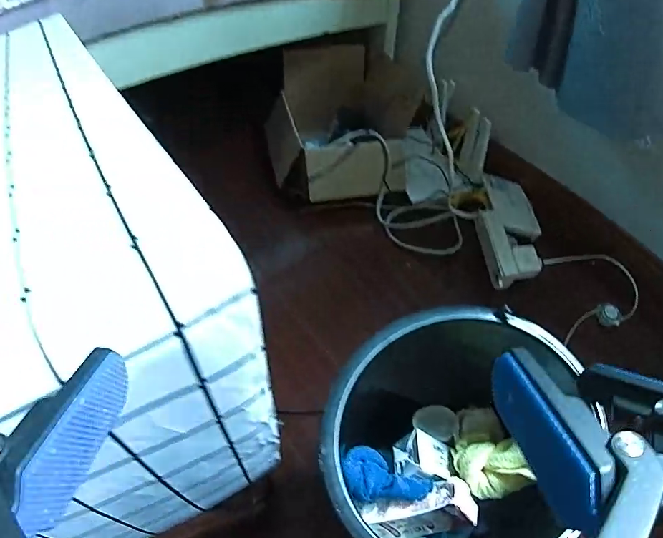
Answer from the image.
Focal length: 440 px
Question: Which object, point [187, 322] or point [27, 423], has more distance to the camera?
[A] point [27, 423]
[B] point [187, 322]
Answer: [B] point [187, 322]

Question: Which object, point [205, 187] or point [633, 80], has more distance to the camera?
[A] point [205, 187]
[B] point [633, 80]
Answer: [A] point [205, 187]

Question: Which object, point [495, 501] or point [454, 264], has more distance to the camera?
[A] point [495, 501]
[B] point [454, 264]
Answer: [B] point [454, 264]

Question: Measure point [27, 423] to point [495, 501], straight line.
[A] 258 millimeters
[B] 141 millimeters
[C] 473 millimeters
Answer: [C] 473 millimeters

